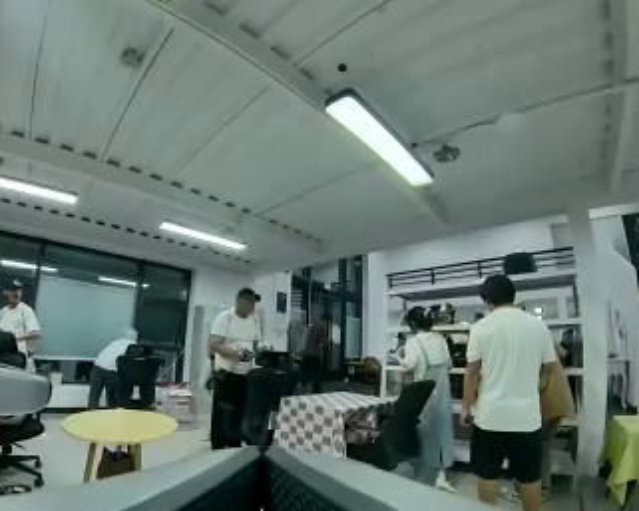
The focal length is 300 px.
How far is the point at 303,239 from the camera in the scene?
15.559 ft

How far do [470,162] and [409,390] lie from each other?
2241mm

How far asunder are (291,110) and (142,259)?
13.187 ft

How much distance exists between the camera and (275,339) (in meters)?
5.957

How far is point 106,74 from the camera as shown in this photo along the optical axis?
1742 millimetres

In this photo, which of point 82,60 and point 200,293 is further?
point 200,293

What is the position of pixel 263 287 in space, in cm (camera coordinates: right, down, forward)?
(-116.0, 65.2, 621.0)

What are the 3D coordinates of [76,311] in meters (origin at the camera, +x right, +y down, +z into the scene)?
(-3.842, 0.768, 3.809)

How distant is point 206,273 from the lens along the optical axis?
17.568ft

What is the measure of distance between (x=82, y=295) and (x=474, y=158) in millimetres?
5602

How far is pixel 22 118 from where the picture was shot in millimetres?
1861

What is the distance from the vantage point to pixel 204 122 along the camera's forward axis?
237.0 cm

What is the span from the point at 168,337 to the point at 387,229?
407.0 centimetres

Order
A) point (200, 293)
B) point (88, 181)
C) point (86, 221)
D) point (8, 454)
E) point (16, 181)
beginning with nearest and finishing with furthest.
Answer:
point (8, 454) → point (16, 181) → point (88, 181) → point (86, 221) → point (200, 293)

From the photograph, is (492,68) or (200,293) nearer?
(492,68)

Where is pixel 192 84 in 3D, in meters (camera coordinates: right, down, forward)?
(-0.874, -1.280, 1.985)

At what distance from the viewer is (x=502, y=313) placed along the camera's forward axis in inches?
69.41

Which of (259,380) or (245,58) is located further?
(259,380)

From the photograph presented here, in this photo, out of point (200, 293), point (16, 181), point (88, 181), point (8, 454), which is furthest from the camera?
point (200, 293)

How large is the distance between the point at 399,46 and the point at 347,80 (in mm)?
420

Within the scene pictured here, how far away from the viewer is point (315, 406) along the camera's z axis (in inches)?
79.17

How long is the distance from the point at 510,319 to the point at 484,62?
1.651 meters

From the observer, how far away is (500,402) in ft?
5.216
